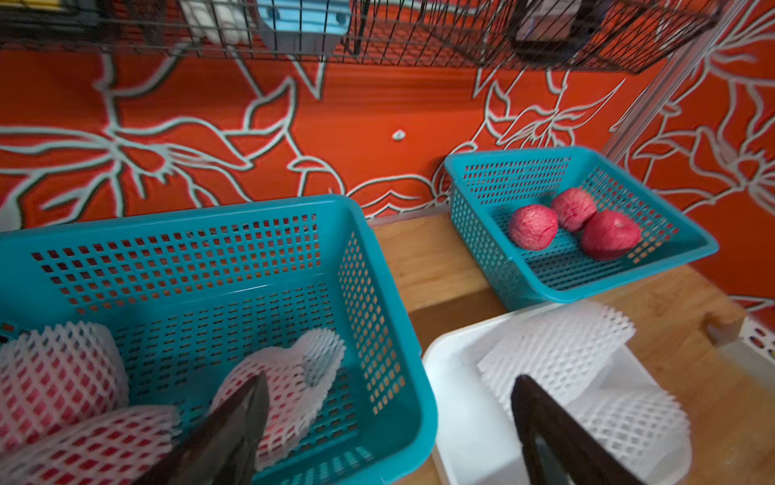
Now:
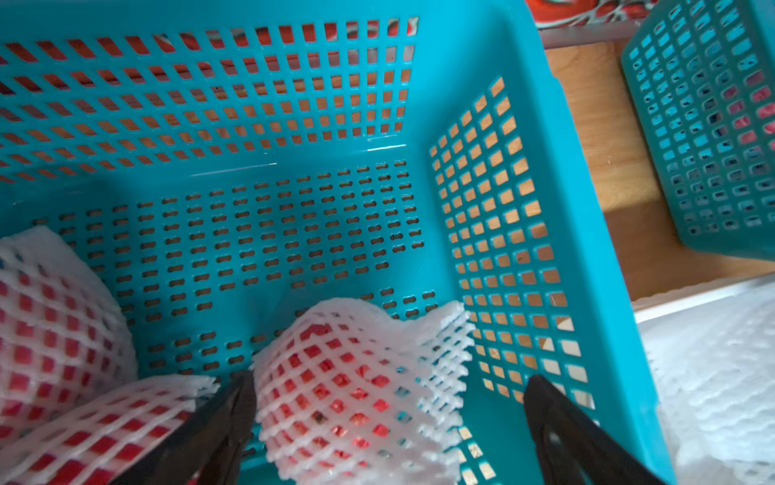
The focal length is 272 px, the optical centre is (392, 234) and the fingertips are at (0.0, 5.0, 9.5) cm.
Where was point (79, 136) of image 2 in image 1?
[122, 283]
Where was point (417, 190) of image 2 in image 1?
[332, 297]
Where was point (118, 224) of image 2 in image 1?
[136, 335]
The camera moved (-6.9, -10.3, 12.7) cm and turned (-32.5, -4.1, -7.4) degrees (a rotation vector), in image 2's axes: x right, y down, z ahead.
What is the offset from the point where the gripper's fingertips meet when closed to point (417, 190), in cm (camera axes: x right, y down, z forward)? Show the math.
In image 1: (332, 297)
Lens distortion: small
With the camera's turn undone = (332, 297) rotated by (32.5, 4.1, 7.4) degrees = (353, 131)
Parallax in x = 353 - 417 = -64 px
Pixels from centre = 353 - 392 = -39 px
Depth = (focal length × move right - pixels from centre × move ahead) / parallax = (272 × (-6.9) - (-39) × 12.7) / (-64) = (-1876.8 - (-495.3)) / (-64) = -1381.5 / (-64) = 21.6 cm
Right of the camera ≈ 2.1 cm
Down from the camera ≈ -3.3 cm
Offset = (right, down, depth) - fingertips = (2.1, -3.3, 21.6) - (0.0, 5.0, 9.5) = (2.1, -8.3, 12.1) cm
Would closing now pinch that exact spot? no
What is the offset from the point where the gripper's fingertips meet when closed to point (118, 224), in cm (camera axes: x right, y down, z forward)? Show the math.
In image 1: (136, 335)
Lens distortion: small, but non-square pixels can throw off triangulation
Estimated depth ≈ 18.2 cm
Right of the camera = (x - centre x) × depth / focal length = (118 - 392) × 18.2 / 272 = -18.3 cm
Down from the camera = (y - centre y) × depth / focal length = (224 - 234) × 18.2 / 272 = -0.7 cm
Offset = (right, down, depth) - fingertips = (-18.3, -0.7, 18.2) - (0.0, 5.0, 9.5) = (-18.3, -5.7, 8.7) cm
Would closing now pinch that exact spot? no
